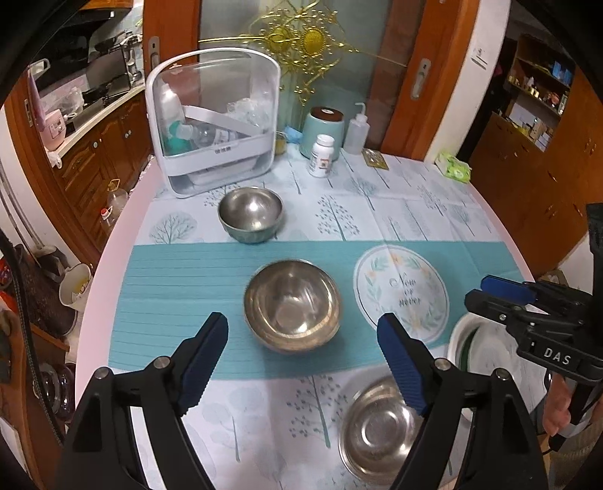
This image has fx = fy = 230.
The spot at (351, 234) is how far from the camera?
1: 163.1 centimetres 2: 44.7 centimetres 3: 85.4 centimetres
2

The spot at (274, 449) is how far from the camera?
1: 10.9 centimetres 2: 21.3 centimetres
2

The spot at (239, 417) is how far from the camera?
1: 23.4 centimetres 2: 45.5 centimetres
1

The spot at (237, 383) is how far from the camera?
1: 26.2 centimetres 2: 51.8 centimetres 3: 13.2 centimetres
1

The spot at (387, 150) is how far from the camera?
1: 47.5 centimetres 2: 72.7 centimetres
2

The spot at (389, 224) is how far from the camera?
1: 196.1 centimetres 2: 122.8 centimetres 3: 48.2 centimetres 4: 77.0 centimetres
3

